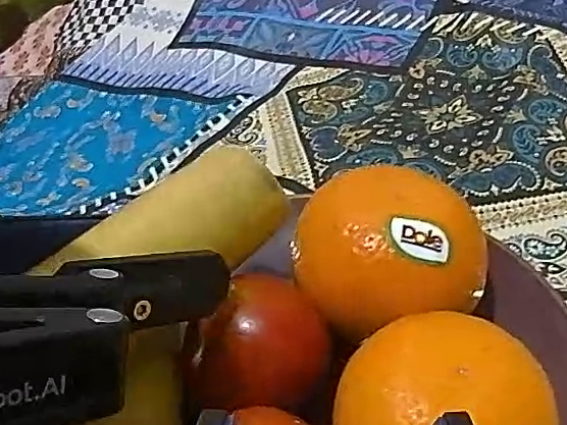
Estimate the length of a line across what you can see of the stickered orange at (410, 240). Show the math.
Physical span ≈ 6.4 cm
Endpoints: (292, 272), (479, 222)
Apparent span = sqrt((479 - 292)^2 + (272 - 222)^2) = 194 px
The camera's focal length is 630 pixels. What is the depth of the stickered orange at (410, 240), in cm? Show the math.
Depth = focal length * physical span / apparent span = 630 * 6.4 / 194 = 20.8 cm
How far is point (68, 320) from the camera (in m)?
0.102
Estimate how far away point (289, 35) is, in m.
0.411
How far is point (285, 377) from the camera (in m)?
0.183
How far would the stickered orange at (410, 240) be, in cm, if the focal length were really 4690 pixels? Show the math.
Depth = focal length * physical span / apparent span = 4690 * 6.4 / 194 = 154.7 cm
